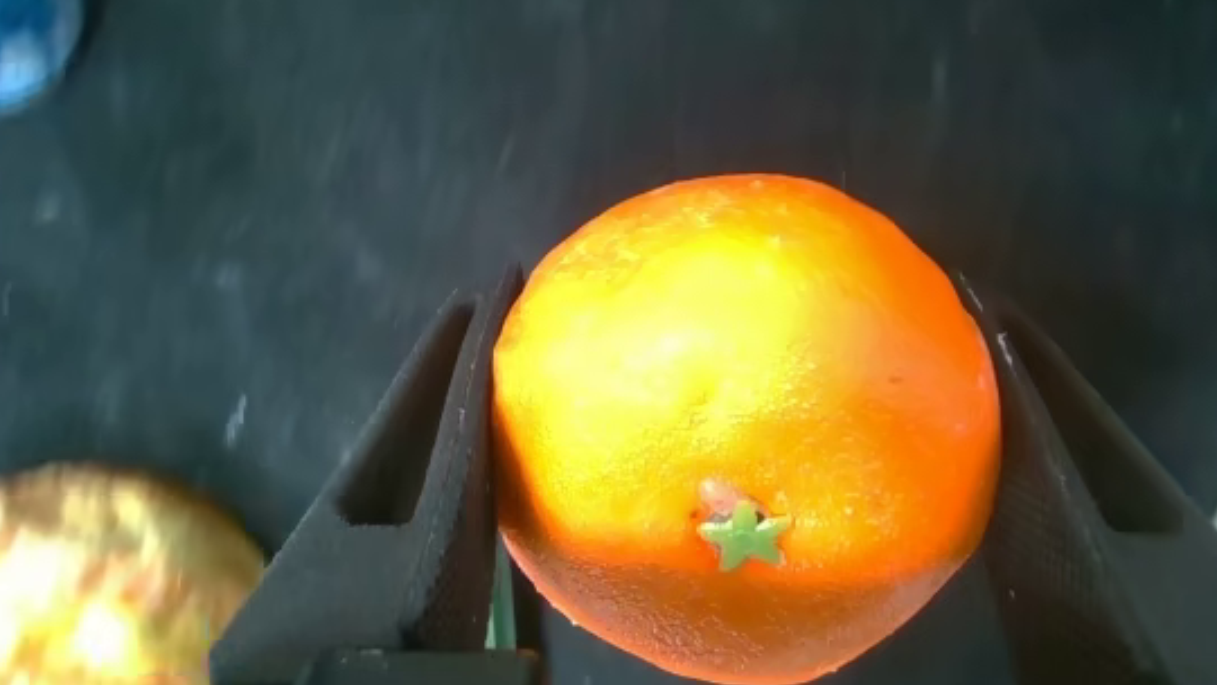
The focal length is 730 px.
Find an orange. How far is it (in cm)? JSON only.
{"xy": [747, 395], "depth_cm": 8.2}
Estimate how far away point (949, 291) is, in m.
0.10
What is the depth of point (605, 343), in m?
0.09
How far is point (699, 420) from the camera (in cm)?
8.2
